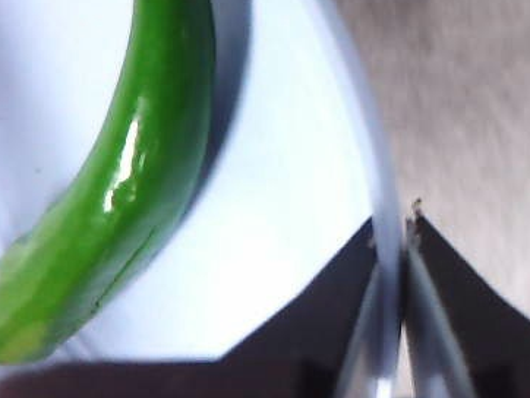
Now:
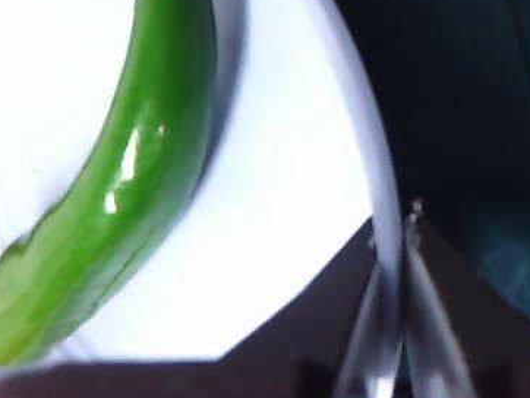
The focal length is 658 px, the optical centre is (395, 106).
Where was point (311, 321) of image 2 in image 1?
on the gripper
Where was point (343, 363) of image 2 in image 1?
on the gripper
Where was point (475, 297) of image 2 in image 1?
on the gripper
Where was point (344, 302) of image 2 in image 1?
on the gripper
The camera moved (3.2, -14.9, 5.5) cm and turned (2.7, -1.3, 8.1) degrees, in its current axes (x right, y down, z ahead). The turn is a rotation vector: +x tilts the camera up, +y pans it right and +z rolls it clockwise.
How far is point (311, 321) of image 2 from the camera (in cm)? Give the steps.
Same point in image 1: it moves with the camera, so can't triangulate
Estimated depth ≈ 8.9 cm
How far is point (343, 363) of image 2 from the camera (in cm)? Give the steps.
Same point in image 1: it moves with the camera, so can't triangulate
Estimated depth ≈ 8.2 cm
